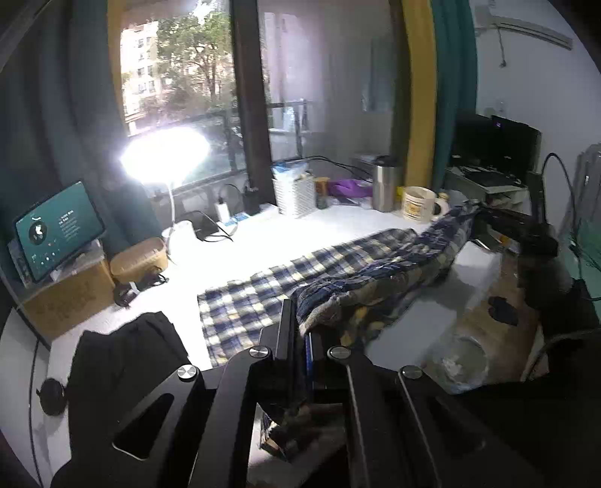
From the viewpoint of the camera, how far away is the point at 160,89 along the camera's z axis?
451mm

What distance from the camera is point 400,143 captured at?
0.849 m

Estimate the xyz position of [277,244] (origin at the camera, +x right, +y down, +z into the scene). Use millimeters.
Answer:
(-54, -12, 592)

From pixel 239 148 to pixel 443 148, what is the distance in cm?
91.1

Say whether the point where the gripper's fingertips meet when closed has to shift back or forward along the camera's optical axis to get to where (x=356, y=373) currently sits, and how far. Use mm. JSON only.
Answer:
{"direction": "back", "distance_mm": 64}

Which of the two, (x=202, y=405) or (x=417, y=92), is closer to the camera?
(x=202, y=405)

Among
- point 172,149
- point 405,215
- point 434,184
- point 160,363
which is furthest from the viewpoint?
point 434,184

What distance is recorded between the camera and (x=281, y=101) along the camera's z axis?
65.3 cm

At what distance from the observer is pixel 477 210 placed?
0.288m

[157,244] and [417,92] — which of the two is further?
[417,92]

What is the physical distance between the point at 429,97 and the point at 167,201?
3.278 feet

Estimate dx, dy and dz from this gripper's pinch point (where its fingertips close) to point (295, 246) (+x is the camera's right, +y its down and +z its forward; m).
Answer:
(-0.009, -0.043, 0.451)

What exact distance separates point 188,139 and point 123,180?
0.200 metres

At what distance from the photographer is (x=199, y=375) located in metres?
0.064

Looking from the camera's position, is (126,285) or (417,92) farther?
(417,92)

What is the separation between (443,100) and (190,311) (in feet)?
3.946

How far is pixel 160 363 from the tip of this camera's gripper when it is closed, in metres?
0.312

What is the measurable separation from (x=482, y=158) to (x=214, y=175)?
1759 mm

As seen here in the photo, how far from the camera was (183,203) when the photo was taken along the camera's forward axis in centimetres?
60.5

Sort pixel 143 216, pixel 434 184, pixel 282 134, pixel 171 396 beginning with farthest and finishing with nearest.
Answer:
1. pixel 434 184
2. pixel 282 134
3. pixel 143 216
4. pixel 171 396

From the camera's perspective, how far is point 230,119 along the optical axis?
2.026 ft

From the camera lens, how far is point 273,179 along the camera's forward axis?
0.688m

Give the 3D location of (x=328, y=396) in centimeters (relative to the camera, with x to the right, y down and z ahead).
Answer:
(1.0, 5.0, 6.6)

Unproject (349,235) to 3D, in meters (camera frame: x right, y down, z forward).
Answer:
(0.131, -0.035, 0.592)

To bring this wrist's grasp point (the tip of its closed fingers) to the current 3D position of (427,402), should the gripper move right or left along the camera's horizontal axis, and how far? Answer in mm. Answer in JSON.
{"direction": "right", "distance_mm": 39}

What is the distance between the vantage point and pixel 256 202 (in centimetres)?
67.8

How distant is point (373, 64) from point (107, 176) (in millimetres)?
1057
